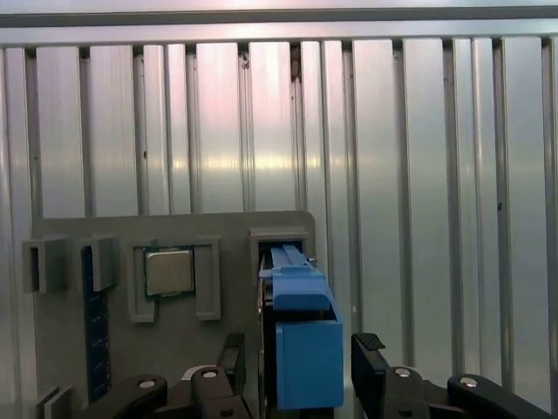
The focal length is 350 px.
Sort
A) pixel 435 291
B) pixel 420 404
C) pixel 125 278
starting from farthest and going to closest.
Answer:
pixel 435 291 → pixel 125 278 → pixel 420 404

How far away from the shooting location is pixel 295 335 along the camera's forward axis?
105 millimetres

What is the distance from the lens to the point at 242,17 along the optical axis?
0.26 meters

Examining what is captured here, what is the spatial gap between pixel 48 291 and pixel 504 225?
0.34 m

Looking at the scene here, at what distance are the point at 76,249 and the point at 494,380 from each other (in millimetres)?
335

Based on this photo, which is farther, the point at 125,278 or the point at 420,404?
the point at 125,278

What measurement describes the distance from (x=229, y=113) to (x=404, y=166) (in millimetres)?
142

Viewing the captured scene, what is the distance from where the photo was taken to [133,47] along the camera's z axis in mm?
263

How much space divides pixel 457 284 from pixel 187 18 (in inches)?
11.58

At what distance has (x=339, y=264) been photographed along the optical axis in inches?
10.55

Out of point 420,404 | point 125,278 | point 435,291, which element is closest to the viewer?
point 420,404

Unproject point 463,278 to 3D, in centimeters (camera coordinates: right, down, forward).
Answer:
(14.8, 5.2, 27.2)

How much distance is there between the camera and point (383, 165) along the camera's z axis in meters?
0.27

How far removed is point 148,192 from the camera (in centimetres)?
26.3

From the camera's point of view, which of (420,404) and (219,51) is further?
(219,51)

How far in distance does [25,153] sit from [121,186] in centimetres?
7.7

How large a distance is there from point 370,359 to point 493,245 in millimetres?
208

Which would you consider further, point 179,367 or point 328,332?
point 179,367

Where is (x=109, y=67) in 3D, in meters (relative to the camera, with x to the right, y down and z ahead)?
(-0.127, -0.111, 0.261)

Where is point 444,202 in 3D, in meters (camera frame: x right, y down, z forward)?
(0.132, -0.008, 0.271)

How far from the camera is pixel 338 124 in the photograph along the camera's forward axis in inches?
10.55

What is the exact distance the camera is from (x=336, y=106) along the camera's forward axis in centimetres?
26.8

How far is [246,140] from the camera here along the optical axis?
26.6 centimetres
